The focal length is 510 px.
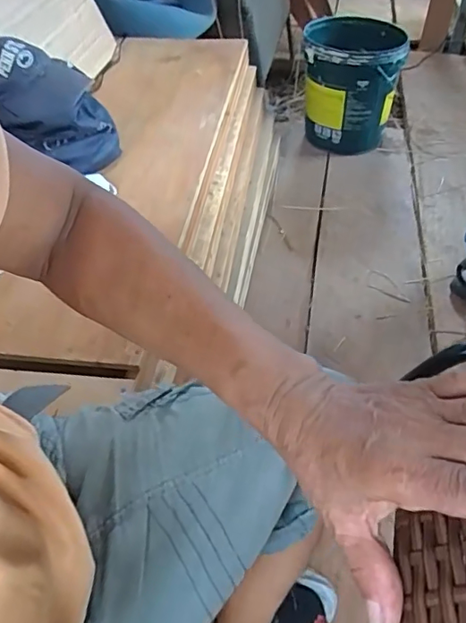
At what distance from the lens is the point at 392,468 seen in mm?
244

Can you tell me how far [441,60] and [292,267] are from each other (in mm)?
1438

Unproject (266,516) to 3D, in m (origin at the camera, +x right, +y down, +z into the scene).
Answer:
(0.030, 0.169, 0.435)

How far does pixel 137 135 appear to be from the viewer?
42.17 inches

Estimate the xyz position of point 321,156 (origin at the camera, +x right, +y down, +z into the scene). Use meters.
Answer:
(0.286, -0.499, 1.602)

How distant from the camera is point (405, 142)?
5.354 ft

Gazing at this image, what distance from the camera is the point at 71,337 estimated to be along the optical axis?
71.7 centimetres

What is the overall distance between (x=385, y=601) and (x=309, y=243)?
1.111 meters

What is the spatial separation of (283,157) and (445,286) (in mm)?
694

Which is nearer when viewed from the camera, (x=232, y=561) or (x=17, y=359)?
(x=232, y=561)

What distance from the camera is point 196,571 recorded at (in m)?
0.424

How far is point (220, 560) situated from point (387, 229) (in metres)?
1.045

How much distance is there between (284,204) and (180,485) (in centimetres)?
111.8

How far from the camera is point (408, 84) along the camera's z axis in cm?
210.9

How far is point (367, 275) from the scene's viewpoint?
3.934 feet

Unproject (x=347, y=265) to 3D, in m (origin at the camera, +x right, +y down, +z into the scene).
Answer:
(0.280, -0.114, 1.220)

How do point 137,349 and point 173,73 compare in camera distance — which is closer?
point 137,349

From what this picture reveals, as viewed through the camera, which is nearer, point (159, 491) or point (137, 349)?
point (159, 491)

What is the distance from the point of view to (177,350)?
336mm

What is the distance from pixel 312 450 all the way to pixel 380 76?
1.411 m

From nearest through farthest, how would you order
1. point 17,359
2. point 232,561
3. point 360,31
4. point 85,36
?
1. point 232,561
2. point 17,359
3. point 85,36
4. point 360,31

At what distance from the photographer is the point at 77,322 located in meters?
0.723

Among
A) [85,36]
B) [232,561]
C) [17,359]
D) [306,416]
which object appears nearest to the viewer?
[306,416]
